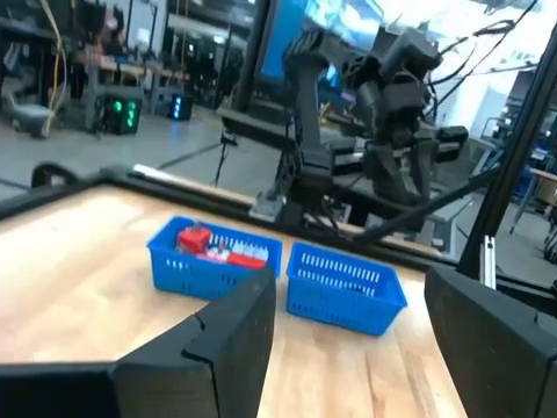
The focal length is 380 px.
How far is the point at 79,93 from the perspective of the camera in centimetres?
456.9

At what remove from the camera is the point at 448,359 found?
0.09 meters

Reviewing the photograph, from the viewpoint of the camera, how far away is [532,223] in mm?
4697

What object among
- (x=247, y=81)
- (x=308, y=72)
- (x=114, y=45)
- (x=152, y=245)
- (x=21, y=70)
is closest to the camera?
(x=152, y=245)

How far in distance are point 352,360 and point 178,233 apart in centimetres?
27.2

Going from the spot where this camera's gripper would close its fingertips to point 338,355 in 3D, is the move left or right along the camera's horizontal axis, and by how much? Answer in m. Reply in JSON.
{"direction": "right", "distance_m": 0.046}

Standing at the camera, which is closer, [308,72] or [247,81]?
[308,72]

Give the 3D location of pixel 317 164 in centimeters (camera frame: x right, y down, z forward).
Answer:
(7.3, -8.2, 69.2)

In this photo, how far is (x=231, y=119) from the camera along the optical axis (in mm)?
1211

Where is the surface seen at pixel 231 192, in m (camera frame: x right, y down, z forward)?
(-0.104, -0.038, 0.865)

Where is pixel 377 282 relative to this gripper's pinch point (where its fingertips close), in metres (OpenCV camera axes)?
(0.122, 0.085, 0.420)

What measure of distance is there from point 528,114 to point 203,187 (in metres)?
0.65

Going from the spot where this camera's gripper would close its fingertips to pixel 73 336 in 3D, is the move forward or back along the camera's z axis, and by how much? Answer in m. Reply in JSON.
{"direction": "forward", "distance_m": 0.246}

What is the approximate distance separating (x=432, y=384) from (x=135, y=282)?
0.36 m

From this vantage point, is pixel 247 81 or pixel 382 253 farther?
pixel 247 81

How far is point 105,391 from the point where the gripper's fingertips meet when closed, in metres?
0.08

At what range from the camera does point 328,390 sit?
35.6cm

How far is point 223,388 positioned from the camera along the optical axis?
65mm

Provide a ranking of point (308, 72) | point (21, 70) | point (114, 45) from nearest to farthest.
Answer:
1. point (308, 72)
2. point (21, 70)
3. point (114, 45)

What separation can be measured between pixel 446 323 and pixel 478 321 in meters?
0.01

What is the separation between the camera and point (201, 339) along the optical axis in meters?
0.07

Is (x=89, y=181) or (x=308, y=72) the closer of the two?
(x=89, y=181)

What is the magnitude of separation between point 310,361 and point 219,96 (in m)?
5.40

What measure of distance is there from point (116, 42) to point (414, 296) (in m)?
4.85

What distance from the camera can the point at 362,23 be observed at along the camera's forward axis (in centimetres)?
141.6

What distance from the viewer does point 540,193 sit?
4540mm

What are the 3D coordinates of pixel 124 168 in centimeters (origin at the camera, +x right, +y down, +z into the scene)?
(-30.8, -8.0, 79.0)
